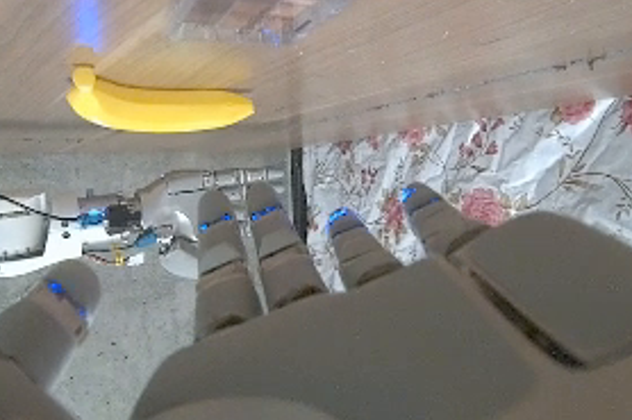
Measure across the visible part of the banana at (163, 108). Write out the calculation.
Actual span ≈ 14.9 cm
Opposite edges: (69, 91), (237, 122)
Apparent span = √((237 - 69)² + (122 - 91)²) = 171 px
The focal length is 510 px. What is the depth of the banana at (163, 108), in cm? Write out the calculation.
Depth = focal length × actual span / apparent span = 510 × 14.9 / 171 = 44.4 cm
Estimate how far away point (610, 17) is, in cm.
31.2
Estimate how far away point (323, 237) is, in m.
1.185
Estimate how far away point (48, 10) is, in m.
0.255
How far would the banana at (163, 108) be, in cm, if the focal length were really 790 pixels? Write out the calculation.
Depth = focal length × actual span / apparent span = 790 × 14.9 / 171 = 68.8 cm
